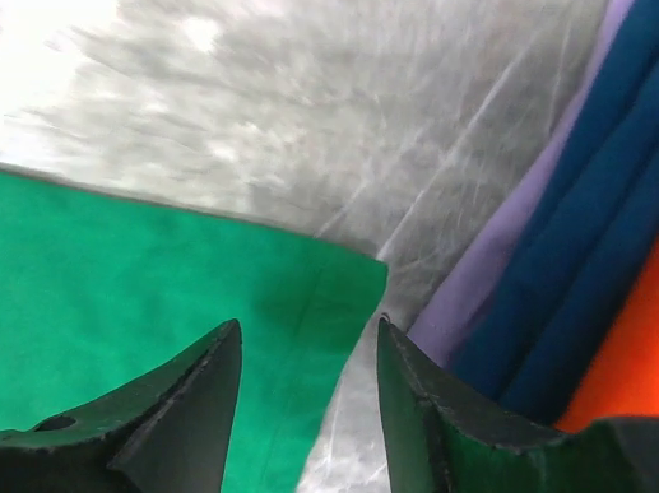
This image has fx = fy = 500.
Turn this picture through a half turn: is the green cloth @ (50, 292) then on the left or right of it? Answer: right
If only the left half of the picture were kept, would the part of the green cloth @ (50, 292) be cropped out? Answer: no
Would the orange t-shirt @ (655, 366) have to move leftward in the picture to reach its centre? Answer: yes
